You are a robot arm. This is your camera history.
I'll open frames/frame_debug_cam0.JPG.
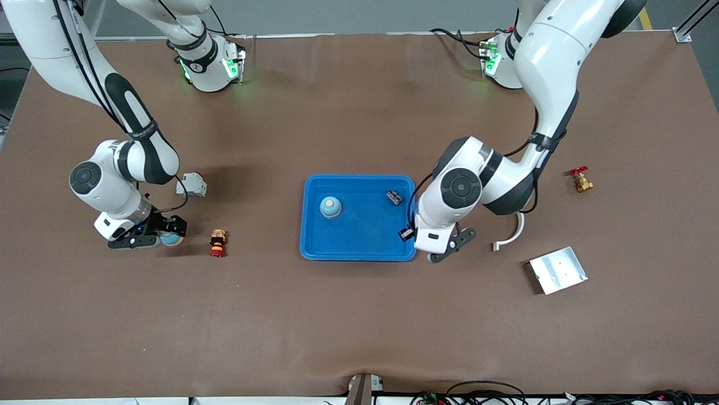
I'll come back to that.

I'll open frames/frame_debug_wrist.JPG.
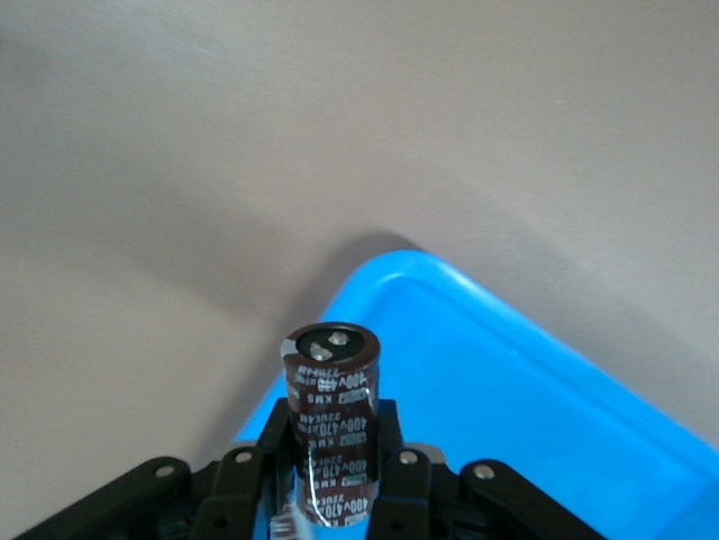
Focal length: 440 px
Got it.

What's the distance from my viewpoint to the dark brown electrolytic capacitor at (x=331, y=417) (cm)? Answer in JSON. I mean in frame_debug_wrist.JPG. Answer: {"result_cm": 12.6}
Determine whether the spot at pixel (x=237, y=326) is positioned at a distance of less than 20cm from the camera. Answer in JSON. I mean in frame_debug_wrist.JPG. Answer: {"result": false}
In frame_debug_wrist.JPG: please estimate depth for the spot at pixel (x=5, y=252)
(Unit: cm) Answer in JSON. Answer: {"result_cm": 25.0}
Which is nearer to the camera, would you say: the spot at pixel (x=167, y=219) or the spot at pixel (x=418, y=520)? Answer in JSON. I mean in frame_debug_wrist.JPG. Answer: {"result": "spot at pixel (x=418, y=520)"}
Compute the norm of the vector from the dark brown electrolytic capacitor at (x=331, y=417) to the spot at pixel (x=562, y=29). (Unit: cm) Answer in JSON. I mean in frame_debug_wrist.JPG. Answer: {"result_cm": 23.2}
